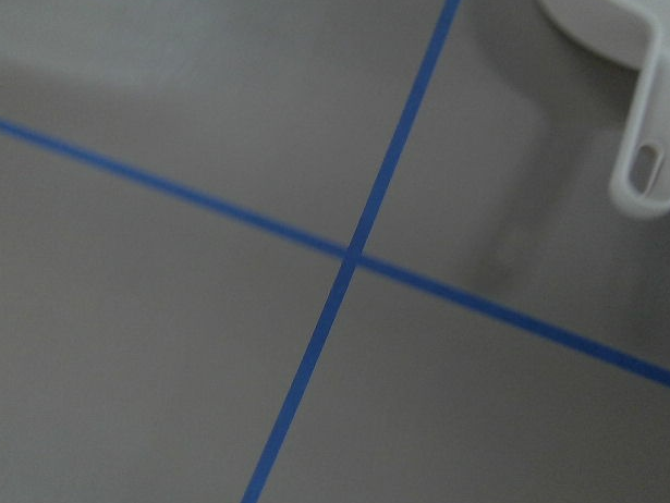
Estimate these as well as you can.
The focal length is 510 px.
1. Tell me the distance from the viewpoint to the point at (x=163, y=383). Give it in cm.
Somewhere near 34.5 centimeters.
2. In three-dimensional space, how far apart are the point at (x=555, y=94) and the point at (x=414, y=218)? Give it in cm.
About 12.3 centimeters.
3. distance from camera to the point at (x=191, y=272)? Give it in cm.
It's roughly 35.1 centimeters from the lens.
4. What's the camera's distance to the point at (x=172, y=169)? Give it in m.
The camera is 0.358 meters from the point at (x=172, y=169).
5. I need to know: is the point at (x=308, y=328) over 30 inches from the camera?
No
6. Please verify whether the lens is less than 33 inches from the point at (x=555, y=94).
Yes
